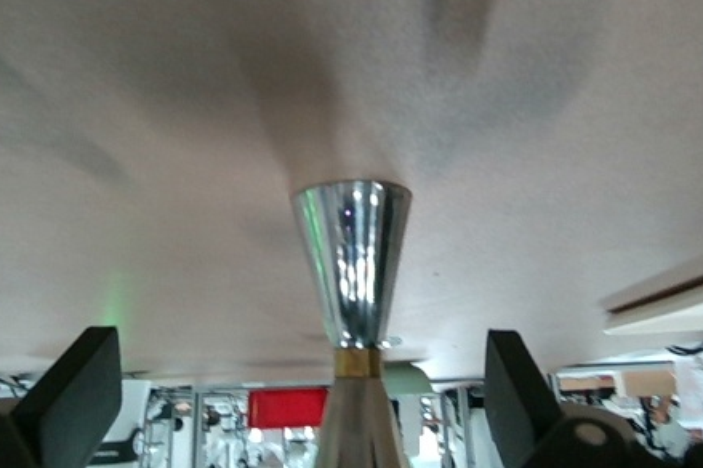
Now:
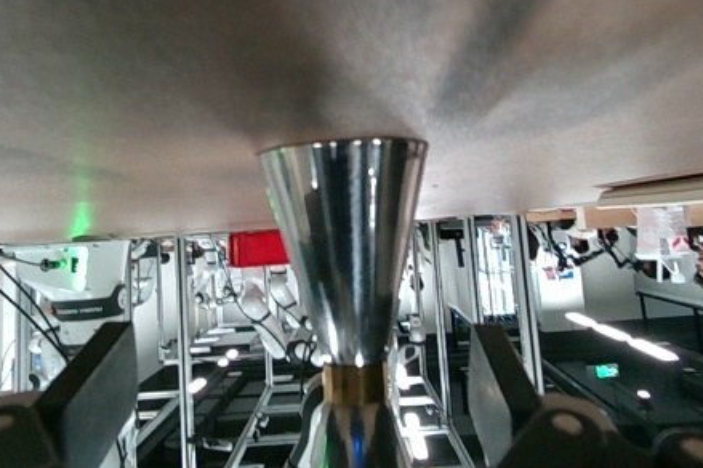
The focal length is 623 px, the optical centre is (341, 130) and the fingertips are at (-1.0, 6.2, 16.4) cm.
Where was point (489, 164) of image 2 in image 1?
[487, 254]
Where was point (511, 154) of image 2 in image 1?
[505, 241]
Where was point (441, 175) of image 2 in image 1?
[440, 260]
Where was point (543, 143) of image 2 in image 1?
[534, 226]
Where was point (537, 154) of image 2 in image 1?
[530, 244]
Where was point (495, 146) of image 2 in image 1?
[487, 225]
